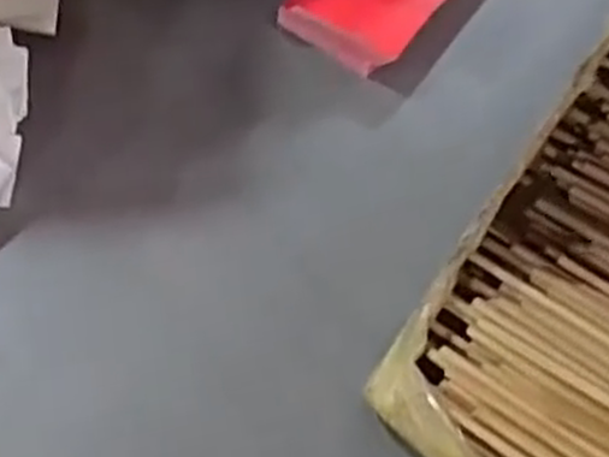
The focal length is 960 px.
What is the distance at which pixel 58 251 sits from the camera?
534 millimetres

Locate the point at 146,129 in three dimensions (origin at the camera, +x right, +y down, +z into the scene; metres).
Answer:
(-0.096, -0.060, 0.575)

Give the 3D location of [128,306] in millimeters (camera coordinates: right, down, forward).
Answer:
(-96, 42, 520)

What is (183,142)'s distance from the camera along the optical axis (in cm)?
57.4

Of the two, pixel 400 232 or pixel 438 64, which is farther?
pixel 438 64

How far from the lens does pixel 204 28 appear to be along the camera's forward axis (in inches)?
24.37

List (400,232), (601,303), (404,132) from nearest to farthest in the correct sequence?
(601,303)
(400,232)
(404,132)

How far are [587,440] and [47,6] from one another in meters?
0.413

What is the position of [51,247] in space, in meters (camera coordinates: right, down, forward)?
(-0.143, 0.010, 0.537)

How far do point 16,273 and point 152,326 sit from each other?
83 millimetres

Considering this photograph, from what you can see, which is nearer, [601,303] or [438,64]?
[601,303]

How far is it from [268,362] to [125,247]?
0.349ft

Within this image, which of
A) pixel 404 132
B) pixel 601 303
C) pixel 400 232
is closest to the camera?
pixel 601 303

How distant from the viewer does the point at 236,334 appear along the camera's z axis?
511 millimetres

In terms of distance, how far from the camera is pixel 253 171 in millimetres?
569

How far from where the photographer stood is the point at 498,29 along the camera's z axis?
64.5 cm

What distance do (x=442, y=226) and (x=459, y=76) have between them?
13.2 cm

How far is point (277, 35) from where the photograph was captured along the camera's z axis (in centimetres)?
62.9

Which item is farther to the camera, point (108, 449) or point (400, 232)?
point (400, 232)

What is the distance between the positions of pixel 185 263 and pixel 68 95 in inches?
5.65

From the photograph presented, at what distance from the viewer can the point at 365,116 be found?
606mm

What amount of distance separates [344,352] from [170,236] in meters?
0.119

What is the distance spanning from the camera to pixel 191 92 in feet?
1.943
